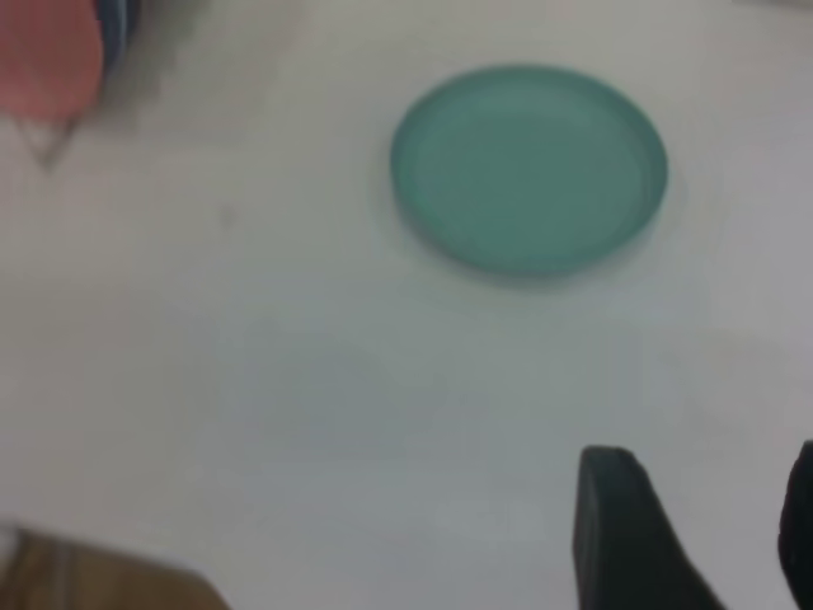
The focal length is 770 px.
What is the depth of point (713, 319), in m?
0.51
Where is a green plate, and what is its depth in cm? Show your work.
Pixel: (529, 168)
Opposite edges: (391, 170), (667, 170)
Apparent size = 667 - 391 = 276 px
True size ≈ 20.1 cm
Distance from the camera = focal length · true size / apparent size = 770 · 20.1 / 276 = 56.1 cm
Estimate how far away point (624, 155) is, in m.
0.58
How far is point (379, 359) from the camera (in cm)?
50.4
